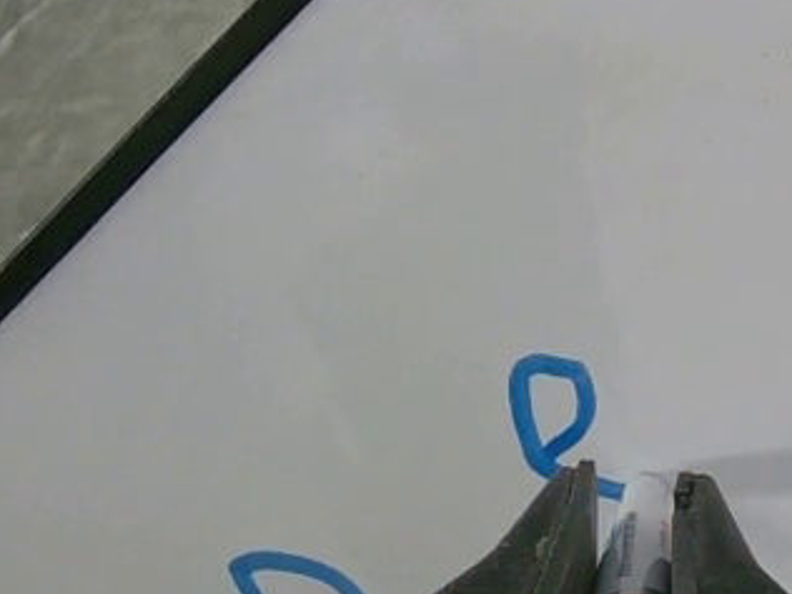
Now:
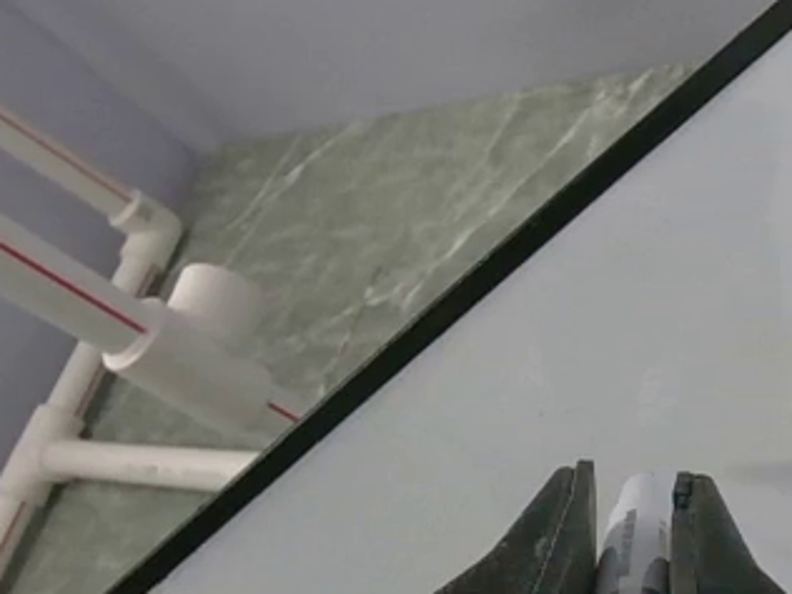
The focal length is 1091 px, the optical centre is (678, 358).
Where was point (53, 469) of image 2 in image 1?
out of view
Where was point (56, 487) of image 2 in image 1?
out of view
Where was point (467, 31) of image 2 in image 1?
out of view
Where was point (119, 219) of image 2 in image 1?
out of view
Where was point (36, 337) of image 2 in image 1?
out of view
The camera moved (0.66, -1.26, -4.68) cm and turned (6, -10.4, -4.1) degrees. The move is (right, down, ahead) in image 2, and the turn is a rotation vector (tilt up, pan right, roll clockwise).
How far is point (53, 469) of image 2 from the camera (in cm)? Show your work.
Same point in image 1: out of view, so can't triangulate
Depth by eye: about 73.0 cm
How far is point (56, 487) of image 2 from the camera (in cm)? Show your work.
Same point in image 1: out of view, so can't triangulate
Depth by eye: about 75.6 cm
